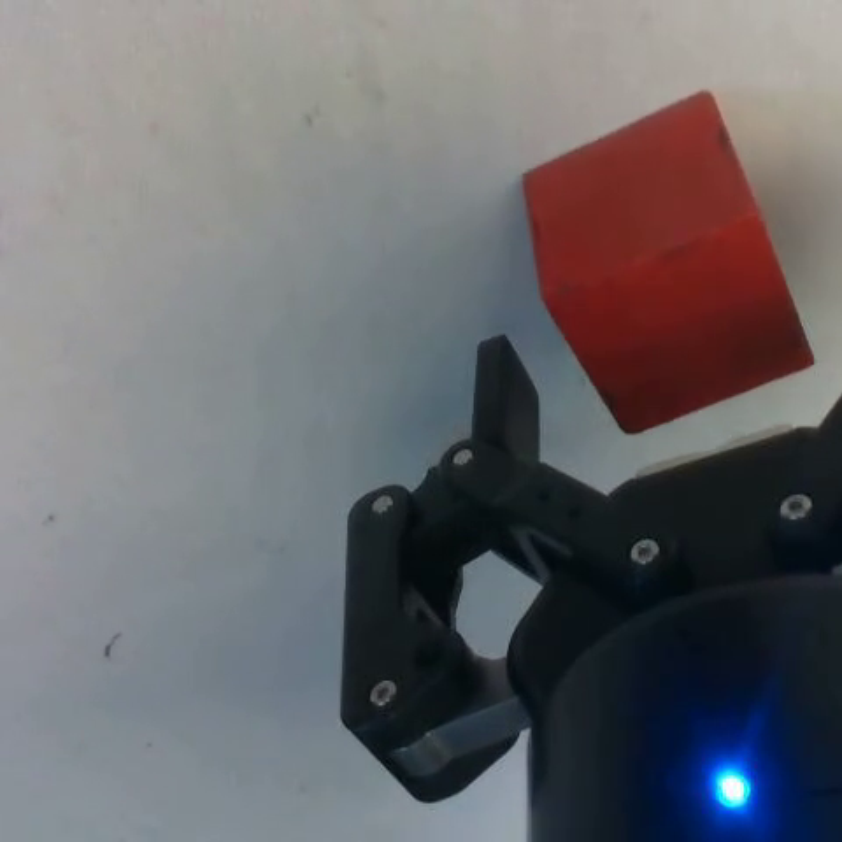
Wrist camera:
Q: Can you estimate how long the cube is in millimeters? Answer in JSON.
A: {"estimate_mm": 68}
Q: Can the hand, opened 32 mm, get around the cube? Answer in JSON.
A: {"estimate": false}
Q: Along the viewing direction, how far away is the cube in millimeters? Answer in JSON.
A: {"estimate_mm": 221}
